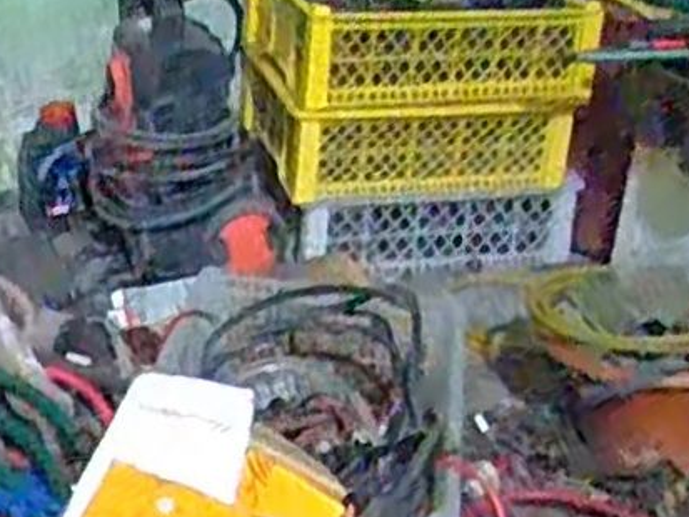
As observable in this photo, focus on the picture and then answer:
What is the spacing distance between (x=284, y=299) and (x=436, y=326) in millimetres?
356

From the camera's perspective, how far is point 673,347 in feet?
3.71

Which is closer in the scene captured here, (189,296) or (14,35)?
(189,296)

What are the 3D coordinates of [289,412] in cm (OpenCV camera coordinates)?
(-5.4, 15.1, 117.6)

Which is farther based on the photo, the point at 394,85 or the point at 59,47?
the point at 59,47

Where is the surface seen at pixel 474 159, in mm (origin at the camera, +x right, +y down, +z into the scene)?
(168, -128, 1540)

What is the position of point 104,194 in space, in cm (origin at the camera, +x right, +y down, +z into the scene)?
(-31.3, -8.4, 155.4)

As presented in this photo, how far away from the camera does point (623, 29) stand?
1.48m

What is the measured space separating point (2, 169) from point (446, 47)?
2.100 ft

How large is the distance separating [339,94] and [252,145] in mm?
148

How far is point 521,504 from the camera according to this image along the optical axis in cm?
122.9

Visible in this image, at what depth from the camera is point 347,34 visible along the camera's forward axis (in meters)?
1.41

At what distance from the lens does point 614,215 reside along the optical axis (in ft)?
5.06

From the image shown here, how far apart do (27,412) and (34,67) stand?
0.60 meters

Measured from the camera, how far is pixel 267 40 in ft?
5.18

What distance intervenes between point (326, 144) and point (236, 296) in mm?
265

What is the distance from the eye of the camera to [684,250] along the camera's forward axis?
1446 mm

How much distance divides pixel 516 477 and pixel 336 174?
1.561 feet

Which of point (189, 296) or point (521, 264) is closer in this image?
point (189, 296)

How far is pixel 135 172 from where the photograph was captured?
1524mm

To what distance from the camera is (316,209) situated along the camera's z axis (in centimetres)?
154.6
